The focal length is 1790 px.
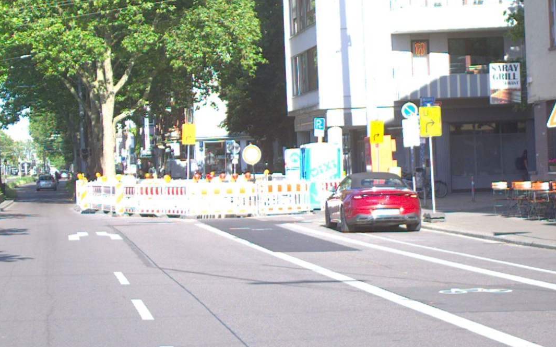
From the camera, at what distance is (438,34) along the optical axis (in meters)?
74.0

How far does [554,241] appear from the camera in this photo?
35.9 meters

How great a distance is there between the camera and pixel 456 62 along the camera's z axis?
243 ft

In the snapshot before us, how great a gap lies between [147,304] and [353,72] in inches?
2096

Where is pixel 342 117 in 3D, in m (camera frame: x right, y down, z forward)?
(2.65, -2.28, 74.07)

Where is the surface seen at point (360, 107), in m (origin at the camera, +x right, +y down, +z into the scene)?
(3.38, -2.69, 73.71)

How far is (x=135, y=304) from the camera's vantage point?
68.5 ft

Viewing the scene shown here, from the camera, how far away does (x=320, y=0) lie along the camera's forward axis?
78.6m

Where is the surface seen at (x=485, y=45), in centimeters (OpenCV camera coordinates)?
(856, -526, 7439)

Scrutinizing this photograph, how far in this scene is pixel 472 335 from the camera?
17.1 metres

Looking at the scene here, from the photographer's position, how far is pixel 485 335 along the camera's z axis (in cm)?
1708

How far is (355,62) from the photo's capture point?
73.6 m

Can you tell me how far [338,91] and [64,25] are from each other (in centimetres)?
1343

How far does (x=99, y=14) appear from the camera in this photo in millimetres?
79089

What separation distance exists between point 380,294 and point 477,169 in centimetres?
5445
